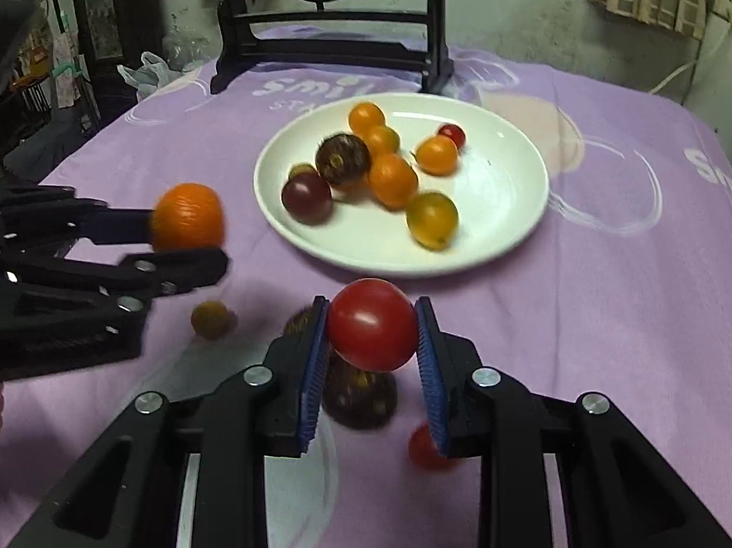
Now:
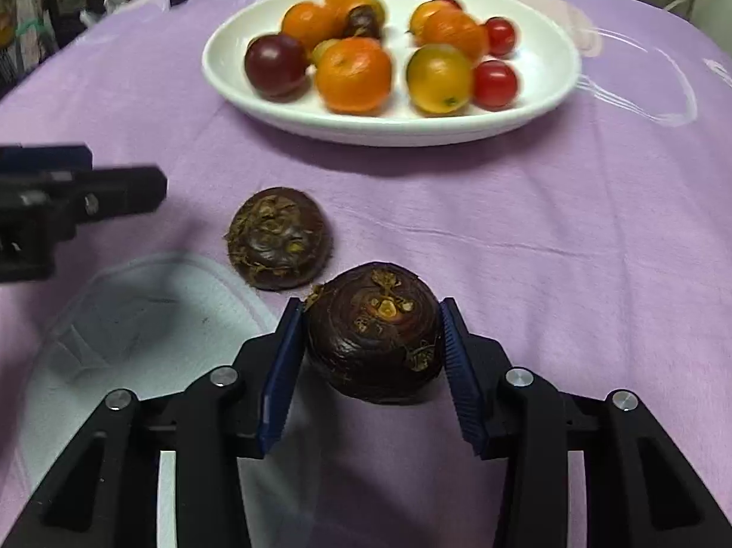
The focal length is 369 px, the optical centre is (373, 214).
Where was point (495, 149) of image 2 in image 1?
[471, 274]
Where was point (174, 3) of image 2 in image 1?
[215, 91]
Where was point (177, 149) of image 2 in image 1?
[235, 257]
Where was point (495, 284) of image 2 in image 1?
hidden
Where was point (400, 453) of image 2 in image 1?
[385, 473]
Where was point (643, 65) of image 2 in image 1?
[618, 172]
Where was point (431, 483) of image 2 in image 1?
[403, 493]
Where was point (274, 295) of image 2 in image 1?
hidden
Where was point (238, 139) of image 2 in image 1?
[283, 254]
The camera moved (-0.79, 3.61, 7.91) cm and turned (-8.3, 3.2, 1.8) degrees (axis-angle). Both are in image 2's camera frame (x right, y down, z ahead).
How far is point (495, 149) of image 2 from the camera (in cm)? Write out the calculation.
In image 1: (471, 274)
Lens distortion: small
Corrected for the turn = (471, 274) rotated by (8.3, -3.2, -1.8) degrees = (449, 217)
Parallax in y = 217 − 149 = 68 px
Pixels from centre = 217 − 214 = 3 px
Depth = (focal length × move down − pixels from centre × move ahead) ÷ parallax = (369 × 3.61 − 3 × 7.91) ÷ 68 = (1332.09 − 23.73) ÷ 68 = 1308.36 ÷ 68 = 19.2 cm
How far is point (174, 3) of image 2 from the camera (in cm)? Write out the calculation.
In image 1: (215, 91)
Lens distortion: too large to triangulate
Depth ≈ 41.0 cm
